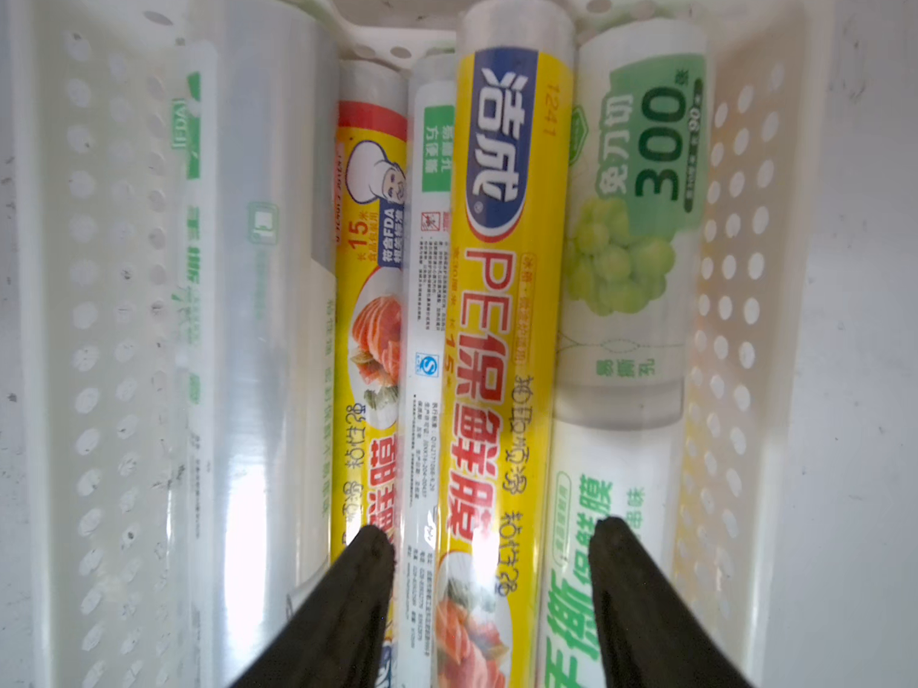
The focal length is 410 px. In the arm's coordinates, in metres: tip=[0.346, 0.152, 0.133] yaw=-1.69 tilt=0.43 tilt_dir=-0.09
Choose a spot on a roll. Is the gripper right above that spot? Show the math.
Roll: pixel (513, 81)
Spot straight below the gripper: (482, 474)
Error right in the image ≈ 0.008 m
Error up in the image ≈ 0.123 m
Image right, in the arm's axes = (cos(yaw), sin(yaw)) = (cos(-1.69), sin(-1.69)) = (-0.119, -0.993)
Image up, in the arm's axes = (-sin(yaw), cos(yaw)) = (0.993, -0.119)
Move = error right * image right + error up * image up = 0.008 * (-0.119, -0.993) + 0.123 * (0.993, -0.119) = (0.121, -0.023) m
Goal = tip + move = (0.346, 0.152) + (0.121, -0.023) = (0.467, 0.129) m
Distance to move = sqrt(0.121^2 + (-0.023)^2) = 0.123 m
Lined up (within 0.02 m)? 0.123 >= 0.02, so no
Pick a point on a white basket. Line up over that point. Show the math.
White basket: pixel (98, 19)
Spot straight below the gripper: (482, 474)
Error right in the image ≈ -0.137 m
Error up in the image ≈ 0.147 m
Image right, in the arm's axes = (cos(yaw), sin(yaw)) = (cos(-1.69), sin(-1.69)) = (-0.119, -0.993)
Image up, in the arm's axes = (-sin(yaw), cos(yaw)) = (0.993, -0.119)
Move = error right * image right + error up * image up = -0.137 * (-0.119, -0.993) + 0.147 * (0.993, -0.119) = (0.162, 0.119) m
Goal = tip + move = (0.346, 0.152) + (0.162, 0.119) = (0.508, 0.271) m
Distance to move = sqrt(0.162^2 + 0.119^2) = 0.201 m
Lined up before the move (within 0.02 m)? 0.201 >= 0.02, so no
